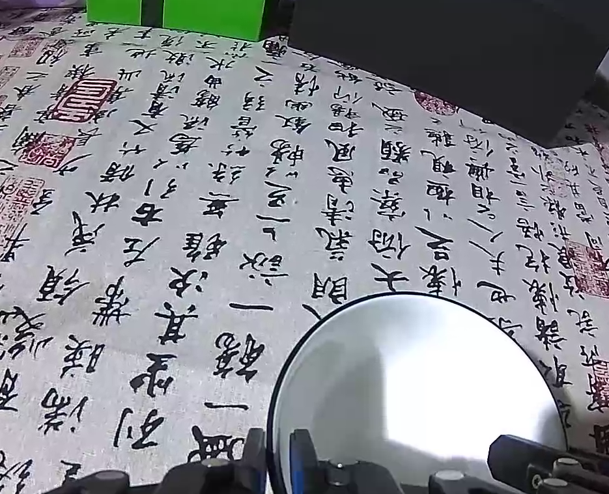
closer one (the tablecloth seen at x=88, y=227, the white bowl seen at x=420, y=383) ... white bowl
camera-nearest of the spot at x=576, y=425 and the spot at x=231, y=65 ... spot at x=576, y=425
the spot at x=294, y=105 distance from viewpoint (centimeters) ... 36
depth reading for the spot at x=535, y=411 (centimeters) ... 17
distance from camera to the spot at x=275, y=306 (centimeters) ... 24
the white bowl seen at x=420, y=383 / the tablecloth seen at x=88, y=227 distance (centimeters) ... 19
